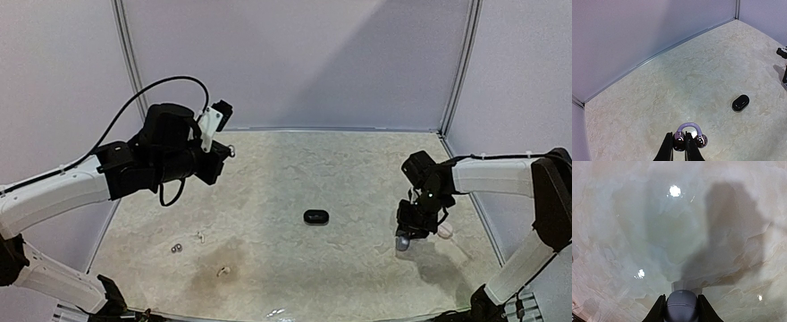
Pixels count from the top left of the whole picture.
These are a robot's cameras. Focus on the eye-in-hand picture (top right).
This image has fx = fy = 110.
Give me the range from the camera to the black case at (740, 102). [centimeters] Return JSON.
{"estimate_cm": 31.8}
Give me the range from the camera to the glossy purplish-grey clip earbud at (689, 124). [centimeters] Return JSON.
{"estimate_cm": 9.8}
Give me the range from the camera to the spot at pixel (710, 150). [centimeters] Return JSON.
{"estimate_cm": 27.6}
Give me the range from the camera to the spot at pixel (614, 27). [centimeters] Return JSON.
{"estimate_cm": 38.5}
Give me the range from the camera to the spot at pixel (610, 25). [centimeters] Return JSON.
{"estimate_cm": 36.7}
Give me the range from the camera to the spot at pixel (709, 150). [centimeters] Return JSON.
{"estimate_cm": 27.6}
